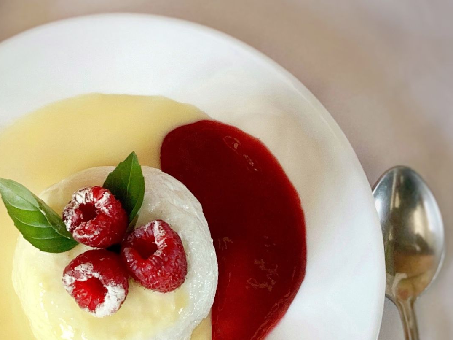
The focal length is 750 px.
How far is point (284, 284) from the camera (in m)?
0.31
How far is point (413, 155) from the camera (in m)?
0.32
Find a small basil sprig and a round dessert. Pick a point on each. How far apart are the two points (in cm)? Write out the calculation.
Small basil sprig: at (34, 218), depth ≈ 27.9 cm
Round dessert: at (140, 306), depth ≈ 29.6 cm
Difference in the image plane ≈ 5.1 cm
Depth difference = 29.6 − 27.9 = 1.7 cm
Straight-line distance = √(difference in the image plane² + depth difference²) = √(5.1² + 1.7²) = 5.4 cm
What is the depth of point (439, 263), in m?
0.32
